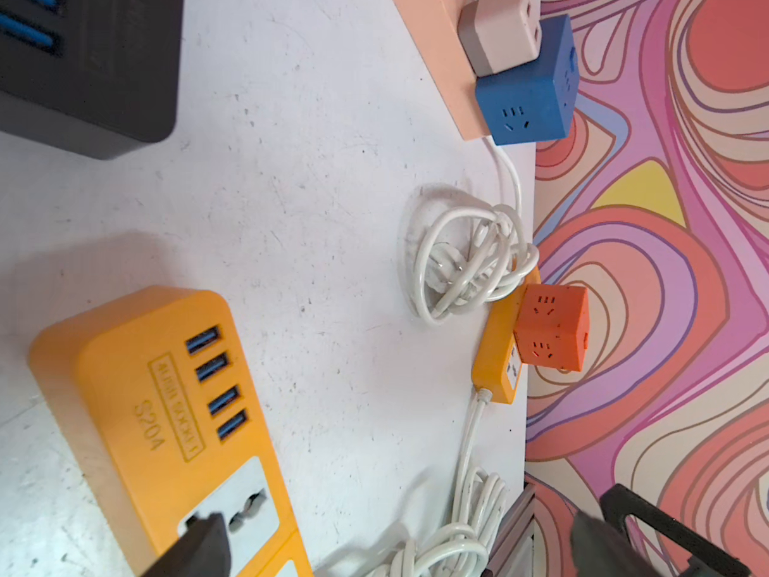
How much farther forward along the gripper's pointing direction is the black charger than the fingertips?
0.057 m in the pointing direction.

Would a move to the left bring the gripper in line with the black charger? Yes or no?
yes

